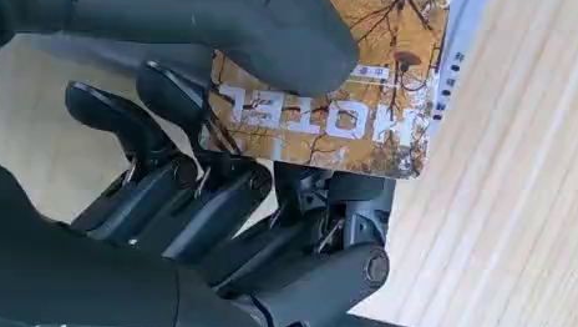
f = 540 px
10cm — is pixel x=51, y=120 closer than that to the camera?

no

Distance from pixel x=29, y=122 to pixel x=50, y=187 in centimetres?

2.4

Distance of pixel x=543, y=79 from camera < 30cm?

yes

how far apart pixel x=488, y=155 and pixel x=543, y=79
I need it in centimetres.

3.2

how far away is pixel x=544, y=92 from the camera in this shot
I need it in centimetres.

17.7

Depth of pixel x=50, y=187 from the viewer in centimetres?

20.0

